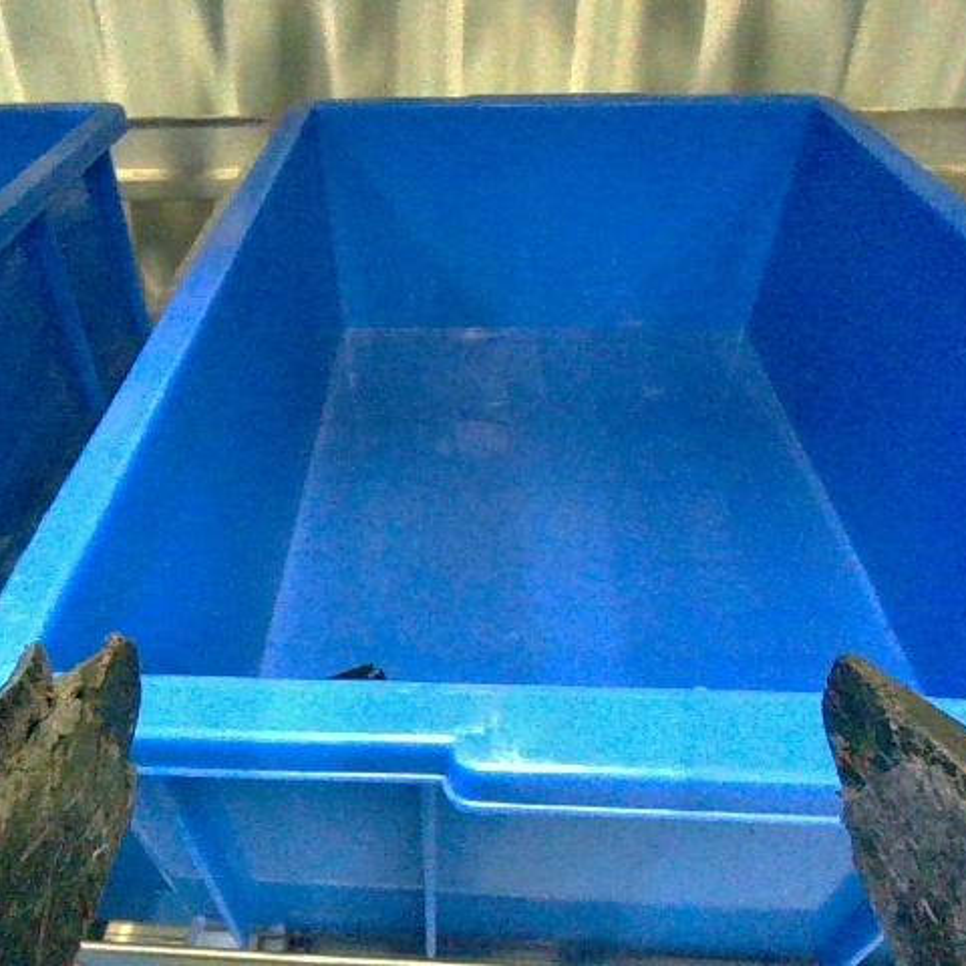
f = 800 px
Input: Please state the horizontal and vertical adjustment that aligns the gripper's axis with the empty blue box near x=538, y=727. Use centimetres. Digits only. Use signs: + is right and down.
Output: (1.7, 5.3)
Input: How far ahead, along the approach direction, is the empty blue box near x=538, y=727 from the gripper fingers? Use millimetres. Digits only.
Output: 41
